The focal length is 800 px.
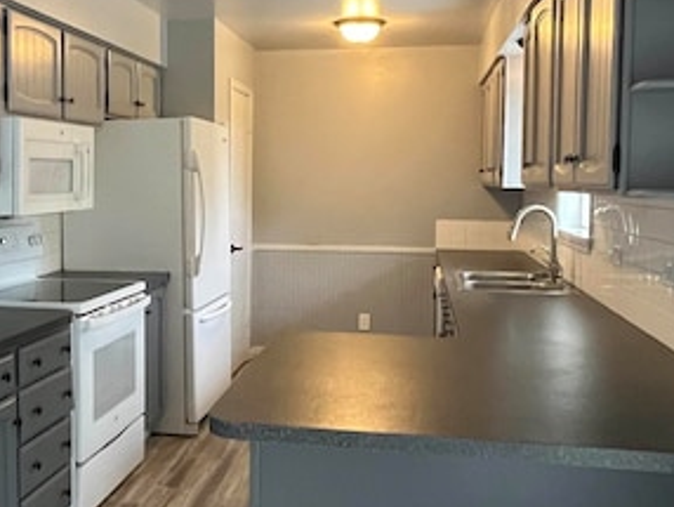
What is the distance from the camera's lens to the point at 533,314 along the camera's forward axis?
3.13 m

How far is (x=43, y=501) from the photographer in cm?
287

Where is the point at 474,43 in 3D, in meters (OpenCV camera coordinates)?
(0.98, -1.53, 5.94)

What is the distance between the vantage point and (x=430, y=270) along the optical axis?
610cm

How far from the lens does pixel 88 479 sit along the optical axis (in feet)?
10.6

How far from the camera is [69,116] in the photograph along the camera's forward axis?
3.65 metres

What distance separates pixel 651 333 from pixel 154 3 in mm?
3151

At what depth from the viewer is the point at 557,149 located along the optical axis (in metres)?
2.70

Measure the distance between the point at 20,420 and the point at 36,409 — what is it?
128 mm

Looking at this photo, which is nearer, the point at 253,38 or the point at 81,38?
the point at 81,38

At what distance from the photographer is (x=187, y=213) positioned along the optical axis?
4172 mm

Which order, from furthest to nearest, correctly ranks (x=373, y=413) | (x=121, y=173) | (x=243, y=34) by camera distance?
(x=243, y=34), (x=121, y=173), (x=373, y=413)

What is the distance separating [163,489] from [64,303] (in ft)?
3.44

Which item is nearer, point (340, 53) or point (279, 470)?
point (279, 470)

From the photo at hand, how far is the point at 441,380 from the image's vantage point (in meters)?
2.03

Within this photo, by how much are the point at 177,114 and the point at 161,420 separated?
190cm

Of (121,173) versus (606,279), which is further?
(121,173)

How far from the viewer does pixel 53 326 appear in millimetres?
2876

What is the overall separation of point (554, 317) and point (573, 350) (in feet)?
2.04

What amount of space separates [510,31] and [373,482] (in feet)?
8.94

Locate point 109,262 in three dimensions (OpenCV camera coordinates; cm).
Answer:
(-125, 5, 426)

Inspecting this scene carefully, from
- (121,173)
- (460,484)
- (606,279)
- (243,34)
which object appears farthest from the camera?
(243,34)

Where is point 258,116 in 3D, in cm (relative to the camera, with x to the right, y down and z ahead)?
(-63, -106, 615)
